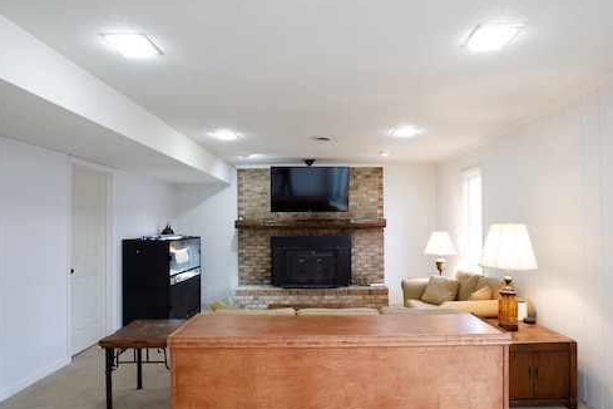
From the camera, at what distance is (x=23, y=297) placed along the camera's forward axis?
3411 millimetres

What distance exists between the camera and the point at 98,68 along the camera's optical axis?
2.55 metres

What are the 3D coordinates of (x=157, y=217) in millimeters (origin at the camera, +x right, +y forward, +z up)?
(-2269, 6078, -210)

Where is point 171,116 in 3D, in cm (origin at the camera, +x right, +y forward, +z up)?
(-121, 363, 79)

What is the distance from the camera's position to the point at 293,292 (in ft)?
20.2

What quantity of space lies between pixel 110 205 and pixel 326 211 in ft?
9.85

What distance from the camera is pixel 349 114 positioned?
11.7 ft

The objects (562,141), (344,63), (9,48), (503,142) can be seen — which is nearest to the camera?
(9,48)

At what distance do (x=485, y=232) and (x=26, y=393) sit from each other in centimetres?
477

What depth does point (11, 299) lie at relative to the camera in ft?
10.8

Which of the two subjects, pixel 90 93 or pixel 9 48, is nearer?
pixel 9 48

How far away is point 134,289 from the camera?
5.02 meters

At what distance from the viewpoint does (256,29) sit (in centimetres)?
205

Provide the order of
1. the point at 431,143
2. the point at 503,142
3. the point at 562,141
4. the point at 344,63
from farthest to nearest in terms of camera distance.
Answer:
the point at 431,143, the point at 503,142, the point at 562,141, the point at 344,63

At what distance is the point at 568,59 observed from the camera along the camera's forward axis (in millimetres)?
2405

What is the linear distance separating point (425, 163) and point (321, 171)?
1.81 metres

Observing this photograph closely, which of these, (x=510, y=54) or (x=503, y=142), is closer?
(x=510, y=54)

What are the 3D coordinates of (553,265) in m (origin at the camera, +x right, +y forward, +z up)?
(2.06, 3.20, -0.51)

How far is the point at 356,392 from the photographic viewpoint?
2021 millimetres

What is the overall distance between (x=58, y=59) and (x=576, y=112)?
139 inches

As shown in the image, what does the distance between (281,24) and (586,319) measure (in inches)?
114

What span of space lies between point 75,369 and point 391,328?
3246 millimetres
